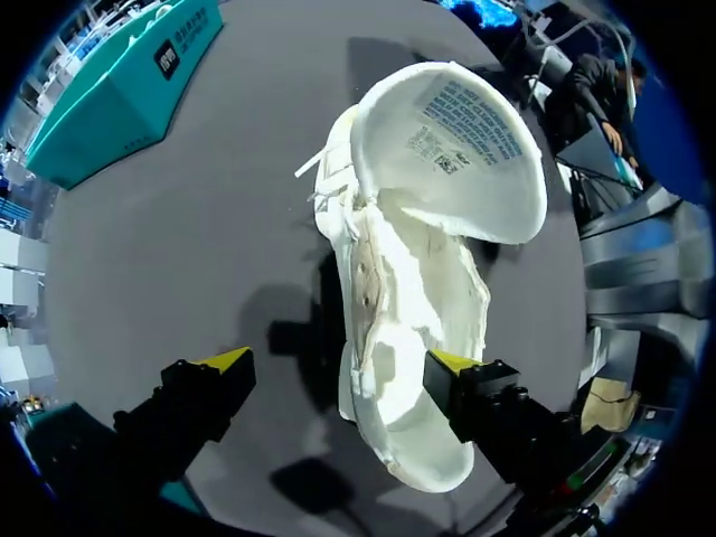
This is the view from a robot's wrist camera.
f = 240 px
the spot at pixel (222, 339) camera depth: 185mm
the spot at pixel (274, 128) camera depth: 216mm
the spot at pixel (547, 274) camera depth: 227mm
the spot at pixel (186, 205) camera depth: 196mm
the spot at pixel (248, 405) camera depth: 179mm
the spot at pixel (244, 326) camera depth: 189mm
